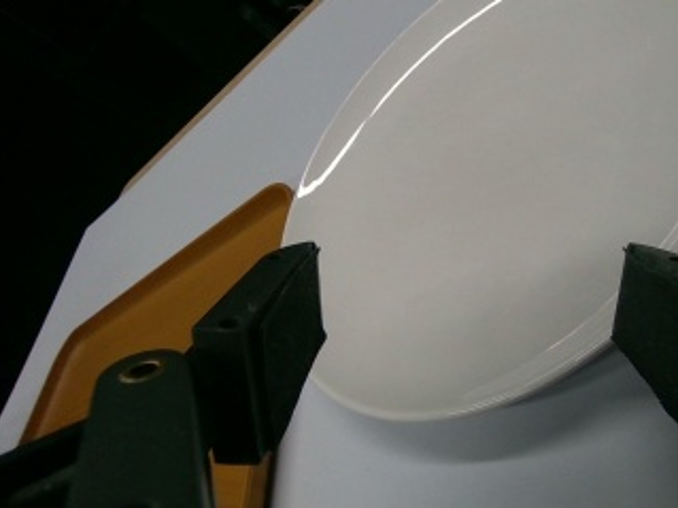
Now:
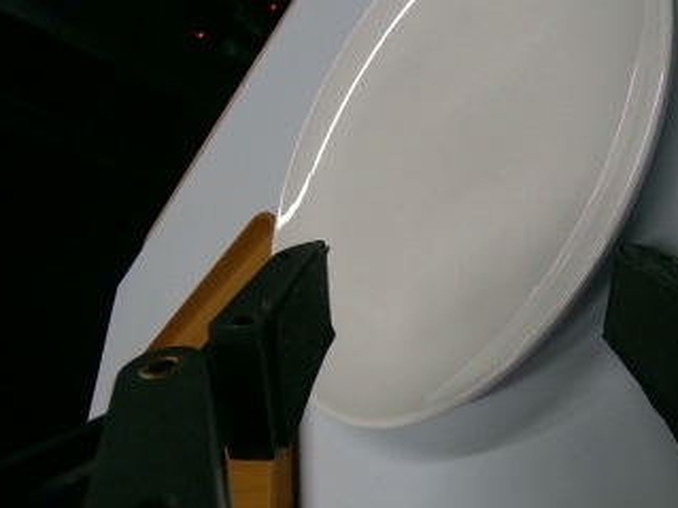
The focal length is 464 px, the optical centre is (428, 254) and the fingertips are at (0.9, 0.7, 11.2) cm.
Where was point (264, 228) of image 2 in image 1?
[277, 198]
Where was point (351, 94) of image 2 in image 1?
[397, 87]
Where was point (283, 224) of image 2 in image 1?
[303, 199]
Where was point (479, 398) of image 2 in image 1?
[497, 407]
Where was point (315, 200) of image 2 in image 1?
[339, 183]
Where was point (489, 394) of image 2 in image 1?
[511, 406]
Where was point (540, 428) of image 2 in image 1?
[560, 446]
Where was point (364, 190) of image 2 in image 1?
[394, 183]
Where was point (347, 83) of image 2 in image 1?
[394, 76]
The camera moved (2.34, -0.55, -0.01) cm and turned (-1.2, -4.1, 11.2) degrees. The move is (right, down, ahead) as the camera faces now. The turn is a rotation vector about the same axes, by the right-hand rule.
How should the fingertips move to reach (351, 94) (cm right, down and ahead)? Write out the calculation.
Match in image 1: (397, 87)
Lens distortion: small
Corrected for the turn = (397, 87) rotated by (1.2, 4.1, -11.2) degrees = (397, 83)
Shift in x = 397 - 351 = 46 px
Pixels from centre = 397 - 428 = -31 px
Depth = (focal length * move right - pixels from centre * move ahead) / shift = (464 * 2.34 - (-31) * (-0.01)) / 46 = (1085.76 - 0.31) / 46 = 1085.45 / 46 = 23.6 cm
Right of the camera = (x - centre x) * depth / focal length = (351 - 428) * 23.6 / 464 = -3.9 cm
Down from the camera = (y - centre y) * depth / focal length = (94 - 254) * 23.6 / 464 = -8.1 cm
Offset = (right, down, depth) - fingertips = (-3.9, -8.1, 23.6) - (0.9, 0.7, 11.2) = (-4.8, -8.8, 12.4) cm
Would the fingertips close on that exact spot? no
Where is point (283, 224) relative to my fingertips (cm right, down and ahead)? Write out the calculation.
Match in image 1: (303, 199)
Lens distortion: small
Corrected for the turn = (303, 199) rotated by (1.2, 4.1, -11.2) degrees = (329, 212)
Shift in x = 329 - 283 = 46 px
Pixels from centre = 329 - 428 = -99 px
Depth = (focal length * move right - pixels from centre * move ahead) / shift = (464 * 2.34 - (-99) * (-0.01)) / 46 = (1085.76 - 0.99) / 46 = 1084.77 / 46 = 23.6 cm
Right of the camera = (x - centre x) * depth / focal length = (283 - 428) * 23.6 / 464 = -7.4 cm
Down from the camera = (y - centre y) * depth / focal length = (224 - 254) * 23.6 / 464 = -1.5 cm
Offset = (right, down, depth) - fingertips = (-7.4, -1.5, 23.6) - (0.9, 0.7, 11.2) = (-8.3, -2.2, 12.4) cm
Would the fingertips close on that exact spot? no
